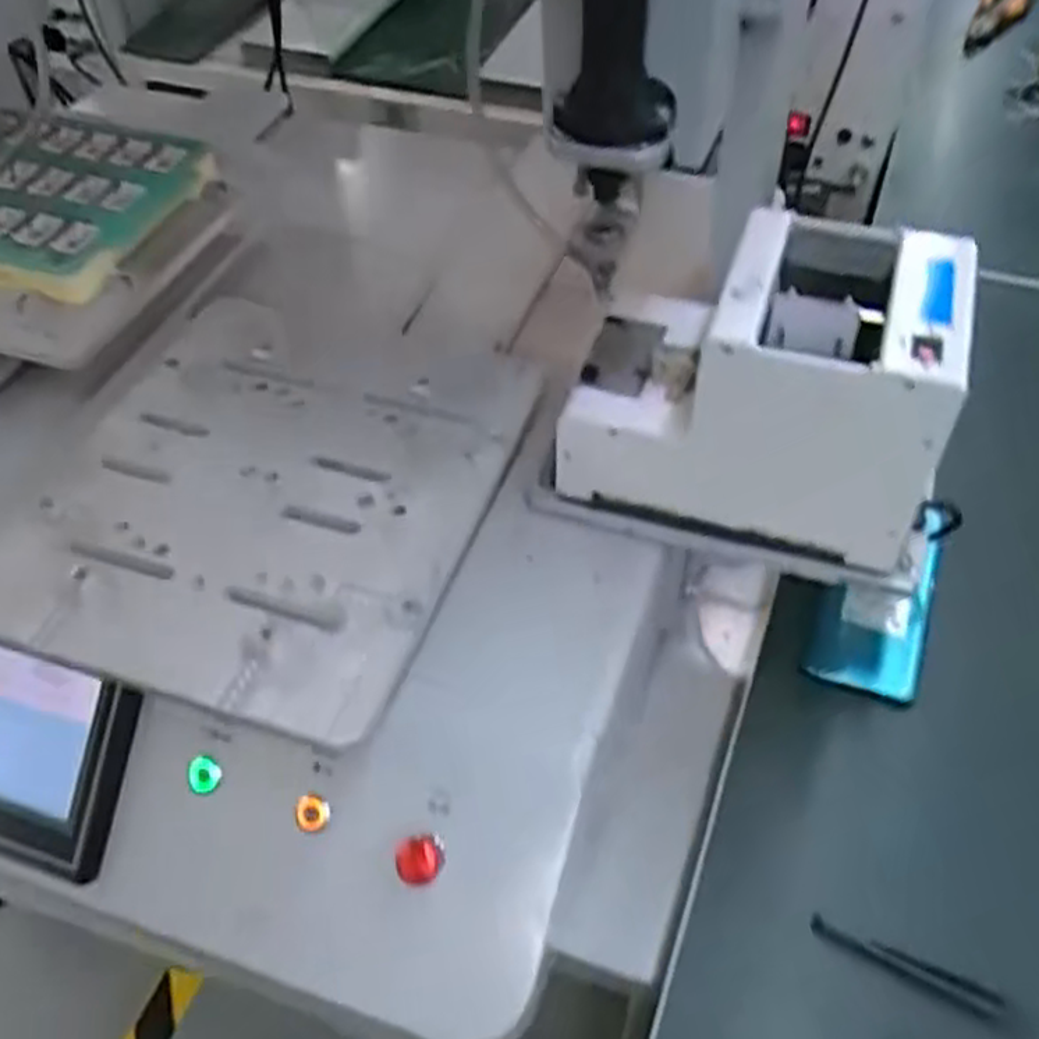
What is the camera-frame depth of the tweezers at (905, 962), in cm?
51.7
